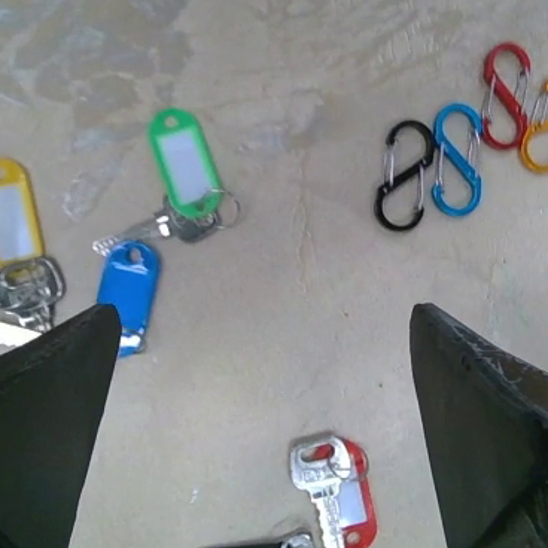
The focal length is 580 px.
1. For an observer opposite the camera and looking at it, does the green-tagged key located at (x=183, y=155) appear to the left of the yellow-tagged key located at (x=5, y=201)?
yes
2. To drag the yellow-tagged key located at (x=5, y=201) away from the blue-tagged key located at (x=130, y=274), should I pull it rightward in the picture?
no
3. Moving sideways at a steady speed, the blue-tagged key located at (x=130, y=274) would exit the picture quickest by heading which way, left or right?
left
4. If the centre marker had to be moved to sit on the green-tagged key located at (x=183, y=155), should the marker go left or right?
left
